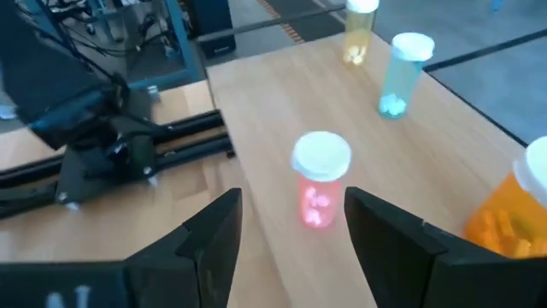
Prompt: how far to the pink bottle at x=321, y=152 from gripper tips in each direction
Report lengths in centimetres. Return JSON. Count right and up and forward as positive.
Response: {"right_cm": 1.4, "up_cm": 0.7, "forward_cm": 3.1}

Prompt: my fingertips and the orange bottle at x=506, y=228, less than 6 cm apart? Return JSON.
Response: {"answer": false}

